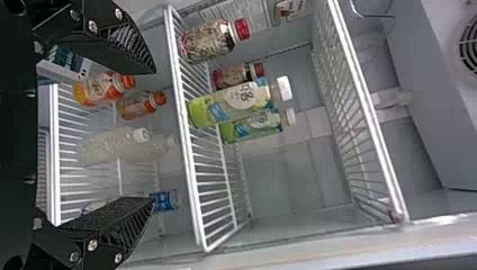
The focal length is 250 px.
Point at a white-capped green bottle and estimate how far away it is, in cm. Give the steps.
Pixel: (266, 124)
Endpoints: (220, 134), (295, 116)
Span in pixels = sqrt((295 - 220)**2 + (134 - 116)**2) = 77 px
True span ~ 17.4 cm
Distance from the camera = focal length * true span / span in pixels = 250 * 17.4 / 77 = 56.5 cm
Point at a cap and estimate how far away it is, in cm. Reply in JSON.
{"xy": [141, 133], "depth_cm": 50.9}
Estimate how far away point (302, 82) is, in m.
0.720
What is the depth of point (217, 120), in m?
0.425
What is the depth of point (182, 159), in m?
0.755
